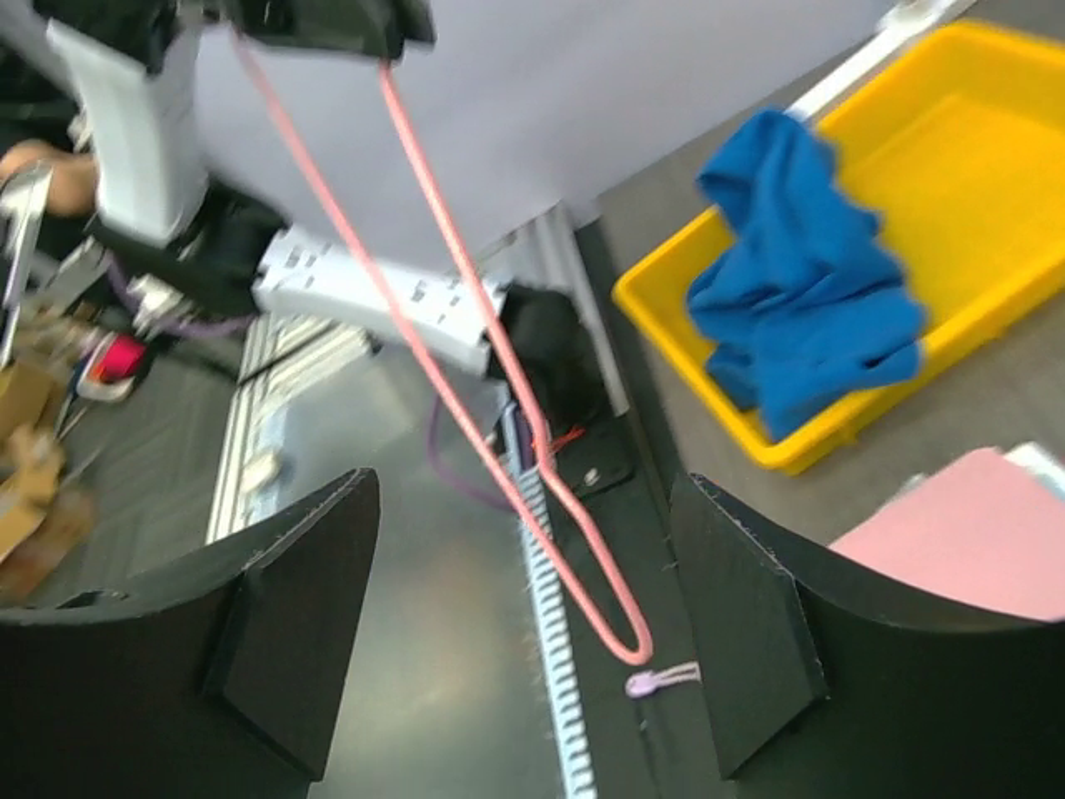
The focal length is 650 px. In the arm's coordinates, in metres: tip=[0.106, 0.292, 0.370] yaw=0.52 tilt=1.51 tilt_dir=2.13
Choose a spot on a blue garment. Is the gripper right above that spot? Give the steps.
Blue garment: pixel (811, 317)
Where the gripper would land: (826, 721)
Offset right in the picture ≈ 0.063 m, ignoring height (the point only appears left of the landing spot because of the viewpoint)
Offset up in the picture ≈ 0.249 m
Picture right, in the arm's axes = (cos(yaw), sin(yaw)) = (cos(0.52), sin(0.52)) = (0.868, 0.497)
Picture up, in the arm's axes = (-sin(yaw), cos(yaw)) = (-0.497, 0.868)
Move = offset right · picture right + offset up · picture up = 0.063 · (0.868, 0.497) + 0.249 · (-0.497, 0.868) = (-0.069, 0.247) m
New position = tip + move = (0.106, 0.292) + (-0.069, 0.247) = (0.037, 0.539) m
Distance to move = √((-0.069)² + 0.247²) = 0.256 m
Lined up (within 0.02 m)? 0.256 ≥ 0.02, so no
